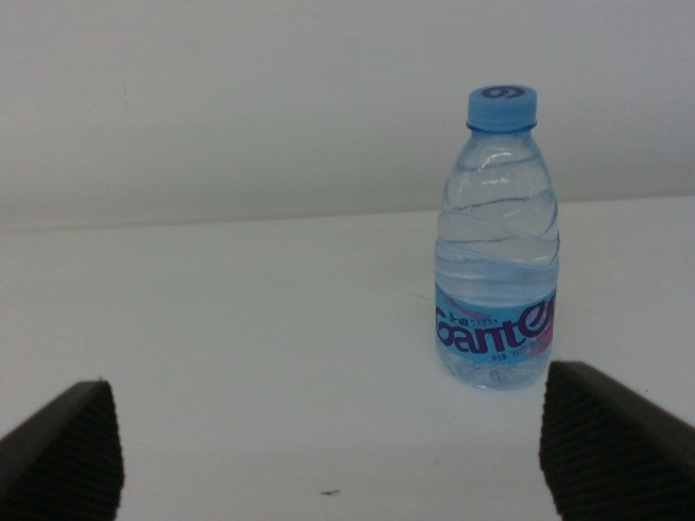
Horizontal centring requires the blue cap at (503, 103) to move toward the left.
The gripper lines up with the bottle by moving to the right.
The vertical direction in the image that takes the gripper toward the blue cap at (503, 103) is up.
